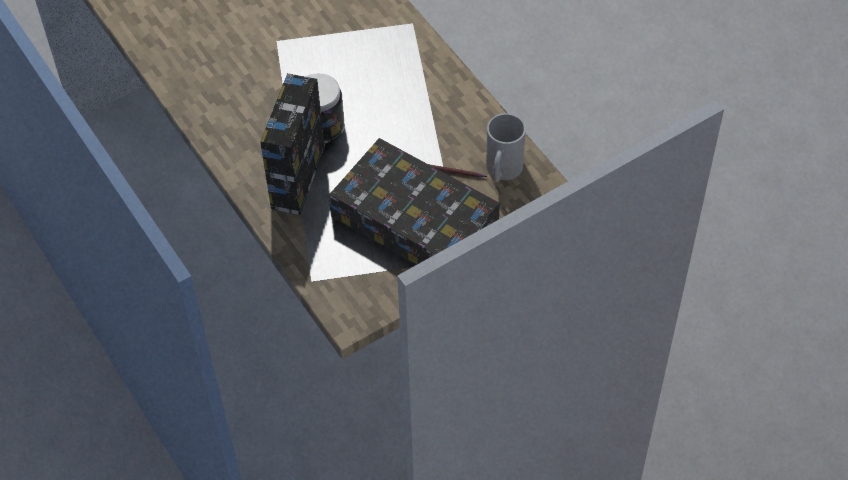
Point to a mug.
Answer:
(505,146)

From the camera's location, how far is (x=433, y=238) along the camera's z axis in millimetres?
2730

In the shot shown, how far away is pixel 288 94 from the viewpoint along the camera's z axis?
9.016 ft

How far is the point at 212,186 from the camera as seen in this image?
381.3cm

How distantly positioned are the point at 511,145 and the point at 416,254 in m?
0.257

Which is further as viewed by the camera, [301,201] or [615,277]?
[301,201]

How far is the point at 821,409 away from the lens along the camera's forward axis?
3.455 metres

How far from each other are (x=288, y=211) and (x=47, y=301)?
40.17 inches

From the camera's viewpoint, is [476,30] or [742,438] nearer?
[742,438]

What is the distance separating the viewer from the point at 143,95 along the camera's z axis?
13.037ft

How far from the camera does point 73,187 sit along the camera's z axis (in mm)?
2728

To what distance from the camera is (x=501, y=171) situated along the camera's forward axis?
2.858 meters

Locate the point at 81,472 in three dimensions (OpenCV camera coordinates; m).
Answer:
(-0.726, 0.493, 3.394)

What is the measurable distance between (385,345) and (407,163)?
0.828m

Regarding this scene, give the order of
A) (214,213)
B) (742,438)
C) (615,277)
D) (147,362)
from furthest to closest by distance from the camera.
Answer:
(214,213)
(742,438)
(147,362)
(615,277)

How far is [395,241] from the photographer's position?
9.064 feet

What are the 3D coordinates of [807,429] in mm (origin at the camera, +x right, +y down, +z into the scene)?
(821, 405, 3428)

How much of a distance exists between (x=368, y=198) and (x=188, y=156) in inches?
46.88
